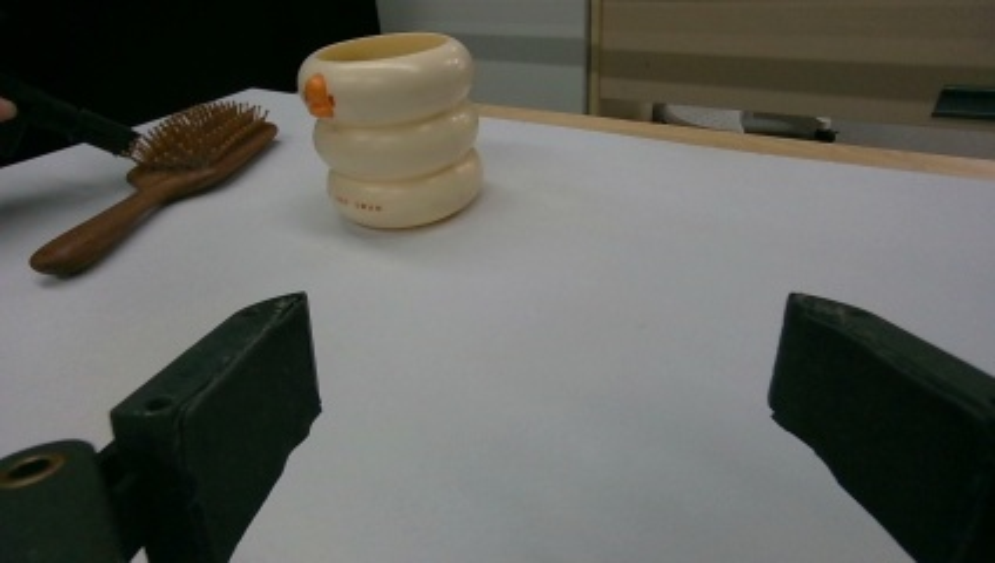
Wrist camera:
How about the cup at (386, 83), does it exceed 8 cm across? yes
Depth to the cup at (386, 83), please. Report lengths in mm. Close to 266 mm.
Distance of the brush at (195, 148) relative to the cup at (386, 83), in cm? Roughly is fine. Approximately 22 cm.
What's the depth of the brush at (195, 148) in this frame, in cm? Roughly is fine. 40 cm or so.
